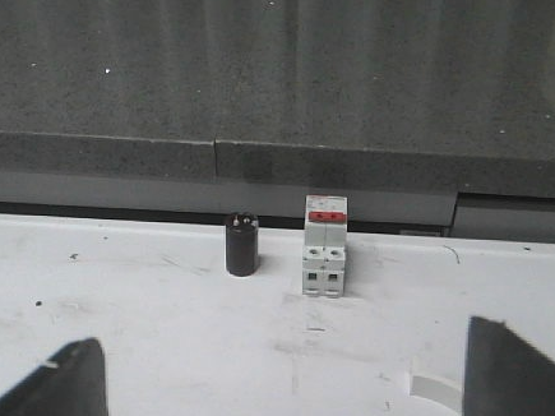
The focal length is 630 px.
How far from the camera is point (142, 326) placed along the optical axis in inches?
19.95

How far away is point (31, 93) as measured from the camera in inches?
25.34

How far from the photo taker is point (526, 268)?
0.57 m

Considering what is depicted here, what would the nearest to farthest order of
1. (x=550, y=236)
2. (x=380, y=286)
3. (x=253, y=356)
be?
1. (x=253, y=356)
2. (x=380, y=286)
3. (x=550, y=236)

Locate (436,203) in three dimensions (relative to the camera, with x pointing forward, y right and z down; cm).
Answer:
(59.4, 15.1, -0.4)

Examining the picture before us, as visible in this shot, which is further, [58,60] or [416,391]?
[58,60]

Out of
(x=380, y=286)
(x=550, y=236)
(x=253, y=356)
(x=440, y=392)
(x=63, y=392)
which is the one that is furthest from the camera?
(x=550, y=236)

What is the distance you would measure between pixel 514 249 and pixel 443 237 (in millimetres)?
65

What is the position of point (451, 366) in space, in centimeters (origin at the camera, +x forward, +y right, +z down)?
(47.5, 13.1, 12.0)

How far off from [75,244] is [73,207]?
0.05 meters

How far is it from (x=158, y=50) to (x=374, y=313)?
16.59 inches

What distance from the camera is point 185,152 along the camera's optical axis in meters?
0.57

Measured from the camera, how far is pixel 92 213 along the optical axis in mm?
632

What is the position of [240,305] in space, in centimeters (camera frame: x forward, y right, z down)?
(52.8, -3.1, 8.2)

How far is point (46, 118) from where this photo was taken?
598 millimetres

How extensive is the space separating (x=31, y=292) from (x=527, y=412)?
0.51 m

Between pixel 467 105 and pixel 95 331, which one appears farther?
pixel 467 105

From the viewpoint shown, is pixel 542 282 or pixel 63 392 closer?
pixel 63 392

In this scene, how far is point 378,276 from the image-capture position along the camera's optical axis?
56.0 cm

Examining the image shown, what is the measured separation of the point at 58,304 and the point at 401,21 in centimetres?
58.2

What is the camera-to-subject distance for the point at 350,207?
0.61m

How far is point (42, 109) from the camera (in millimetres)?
614

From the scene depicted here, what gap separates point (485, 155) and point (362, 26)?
0.35m
